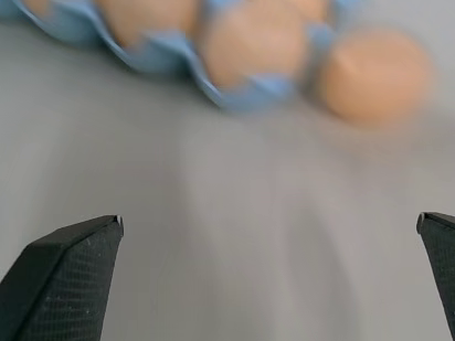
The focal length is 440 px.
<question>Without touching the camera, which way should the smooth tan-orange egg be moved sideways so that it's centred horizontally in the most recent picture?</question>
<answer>Left</answer>
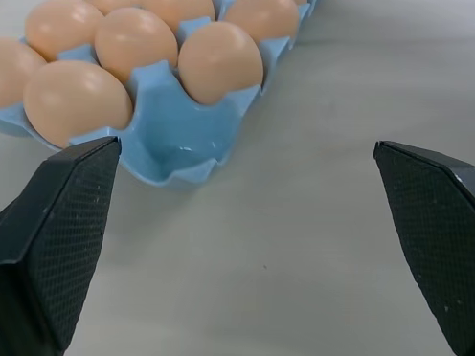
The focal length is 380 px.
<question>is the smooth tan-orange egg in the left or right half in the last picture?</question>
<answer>Left</answer>
